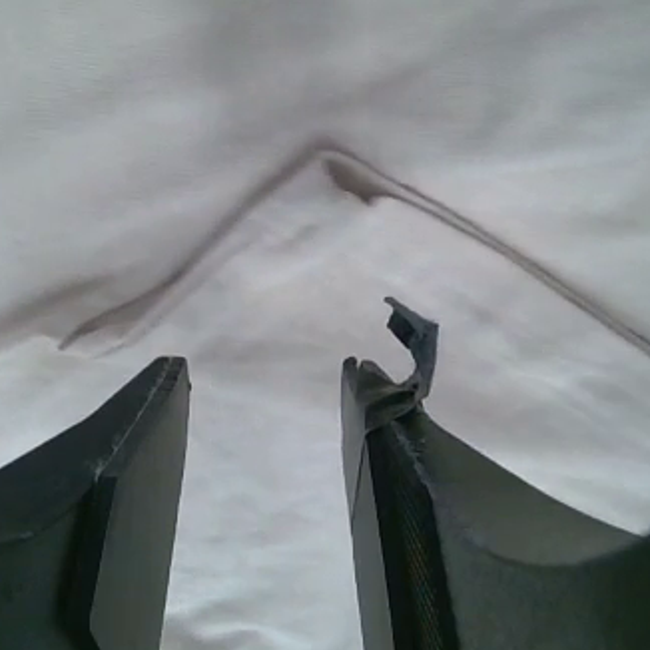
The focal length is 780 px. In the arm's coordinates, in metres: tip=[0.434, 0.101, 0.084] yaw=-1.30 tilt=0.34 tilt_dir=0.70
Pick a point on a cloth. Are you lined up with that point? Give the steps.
Cloth: pixel (595, 40)
Where the gripper would land: (304, 211)
Gap right in the image ≈ 0.064 m
Gap up in the image ≈ 0.048 m
Image right, in the arm's axes = (cos(yaw), sin(yaw)) = (cos(-1.30), sin(-1.30)) = (0.267, -0.964)
Image up, in the arm's axes = (-sin(yaw), cos(yaw)) = (0.964, 0.267)
Move = gap right * image right + gap up * image up = 0.064 * (0.267, -0.964) + 0.048 * (0.964, 0.267) = (0.063, -0.049) m
New position = tip + move = (0.434, 0.101) + (0.063, -0.049) = (0.497, 0.052) m
Length of the move = sqrt(0.063^2 + (-0.049)^2) = 0.080 m
Lined up (within 0.02 m)? 0.080 >= 0.02, so no
